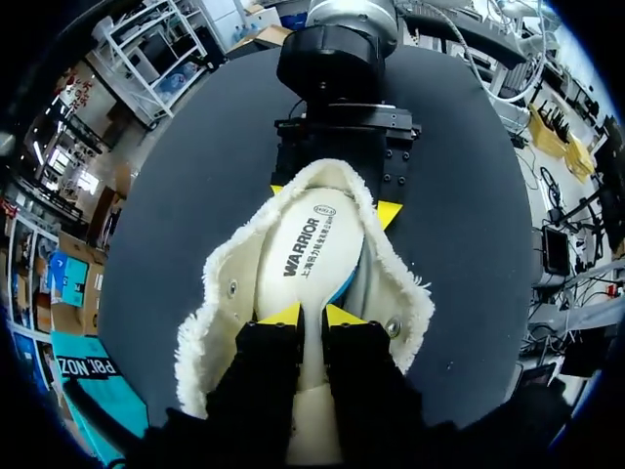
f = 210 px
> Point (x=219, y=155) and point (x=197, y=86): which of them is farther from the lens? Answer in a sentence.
Point (x=197, y=86), it's more distant.
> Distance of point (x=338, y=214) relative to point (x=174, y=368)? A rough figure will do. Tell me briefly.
Straight line: 266 millimeters.
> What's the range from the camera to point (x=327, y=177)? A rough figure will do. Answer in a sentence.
The depth is 166 millimeters.
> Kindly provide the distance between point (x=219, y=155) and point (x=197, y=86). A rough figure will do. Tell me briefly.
Close to 3094 millimeters.
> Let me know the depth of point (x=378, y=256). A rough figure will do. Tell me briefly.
Around 110 millimeters.
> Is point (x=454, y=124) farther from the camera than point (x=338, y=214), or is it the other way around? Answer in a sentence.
Point (x=454, y=124) is more distant.
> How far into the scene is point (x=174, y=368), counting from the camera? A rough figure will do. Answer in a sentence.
I'd estimate 167 millimeters.
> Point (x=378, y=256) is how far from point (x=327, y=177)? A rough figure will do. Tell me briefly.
Roughly 84 millimeters.
